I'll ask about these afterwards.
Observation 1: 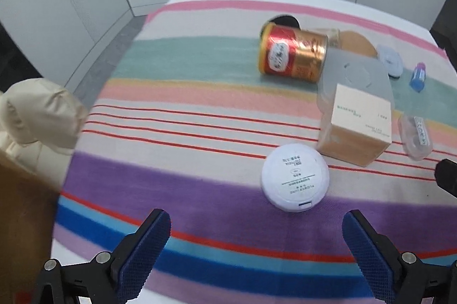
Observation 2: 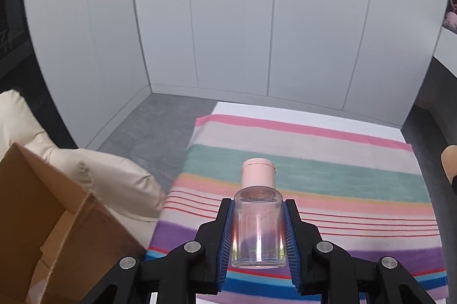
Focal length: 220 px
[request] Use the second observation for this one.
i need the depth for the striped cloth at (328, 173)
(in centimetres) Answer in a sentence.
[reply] The camera is separated from the striped cloth at (328, 173) by 42.3 cm.
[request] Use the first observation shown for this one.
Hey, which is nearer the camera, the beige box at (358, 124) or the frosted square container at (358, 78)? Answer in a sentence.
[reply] In the comparison between the beige box at (358, 124) and the frosted square container at (358, 78), the closer to the camera is the beige box.
